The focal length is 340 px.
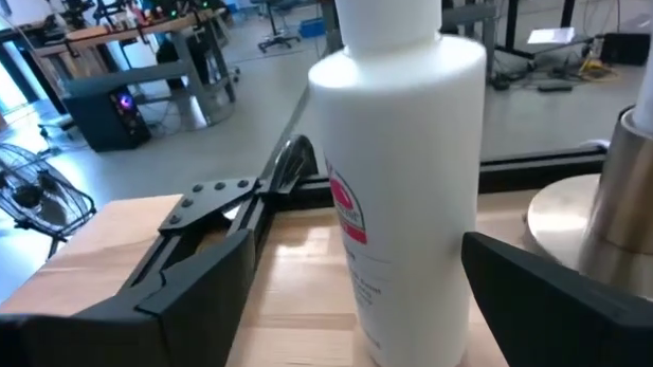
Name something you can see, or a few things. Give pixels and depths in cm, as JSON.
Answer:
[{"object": "white bottle", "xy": [404, 171], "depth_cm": 8.8}]

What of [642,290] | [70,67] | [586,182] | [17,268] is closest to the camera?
[642,290]

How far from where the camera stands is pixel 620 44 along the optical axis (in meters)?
2.356

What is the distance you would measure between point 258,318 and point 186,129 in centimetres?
300.9

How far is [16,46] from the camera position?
3060mm

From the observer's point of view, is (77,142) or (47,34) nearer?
(47,34)

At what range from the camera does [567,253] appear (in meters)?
0.172

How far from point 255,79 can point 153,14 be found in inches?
49.58

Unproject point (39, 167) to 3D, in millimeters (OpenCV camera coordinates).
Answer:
(-1535, -85, 1823)

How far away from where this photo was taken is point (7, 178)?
1631mm

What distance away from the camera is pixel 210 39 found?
308.9 centimetres

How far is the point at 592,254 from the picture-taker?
0.550ft

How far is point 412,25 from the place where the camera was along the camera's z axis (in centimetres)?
7.9

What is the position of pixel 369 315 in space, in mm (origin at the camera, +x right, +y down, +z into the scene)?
(17, 51, 131)

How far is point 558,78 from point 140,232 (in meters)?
2.871

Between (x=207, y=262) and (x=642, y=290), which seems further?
(x=642, y=290)

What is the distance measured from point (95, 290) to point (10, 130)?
188.79 inches

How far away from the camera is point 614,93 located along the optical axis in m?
2.079
